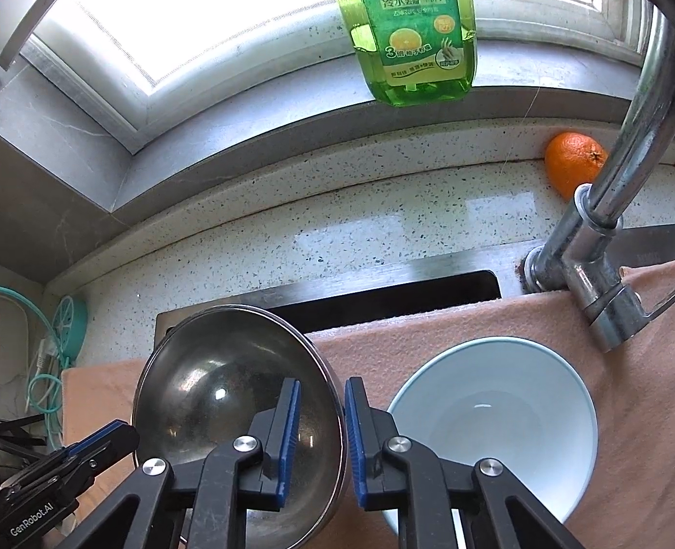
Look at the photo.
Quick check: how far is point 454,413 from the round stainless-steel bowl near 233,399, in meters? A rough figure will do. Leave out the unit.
0.13
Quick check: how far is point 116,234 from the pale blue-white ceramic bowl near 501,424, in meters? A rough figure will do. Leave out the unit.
0.46
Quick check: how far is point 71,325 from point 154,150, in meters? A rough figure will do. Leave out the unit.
0.30
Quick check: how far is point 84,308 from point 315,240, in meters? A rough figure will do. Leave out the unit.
0.42
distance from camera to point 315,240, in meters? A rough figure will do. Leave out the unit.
0.29
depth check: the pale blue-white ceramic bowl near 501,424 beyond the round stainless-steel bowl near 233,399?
no
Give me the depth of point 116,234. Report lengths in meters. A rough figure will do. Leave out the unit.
0.33
